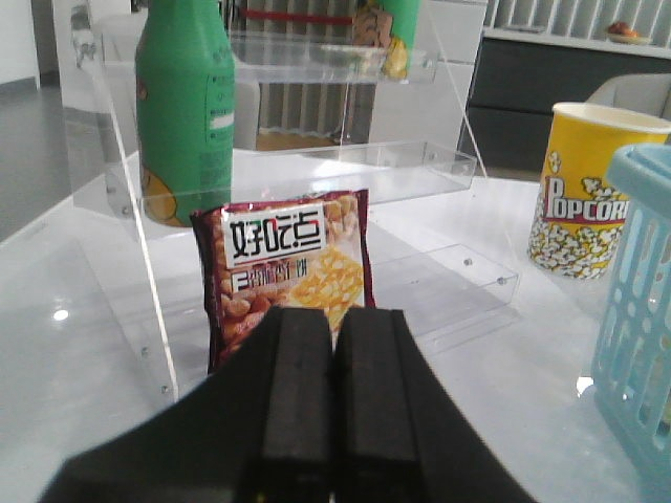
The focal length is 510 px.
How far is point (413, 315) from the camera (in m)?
0.486
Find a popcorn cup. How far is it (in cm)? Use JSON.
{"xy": [581, 212], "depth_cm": 55.4}
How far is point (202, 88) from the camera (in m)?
0.337
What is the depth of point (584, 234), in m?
0.563
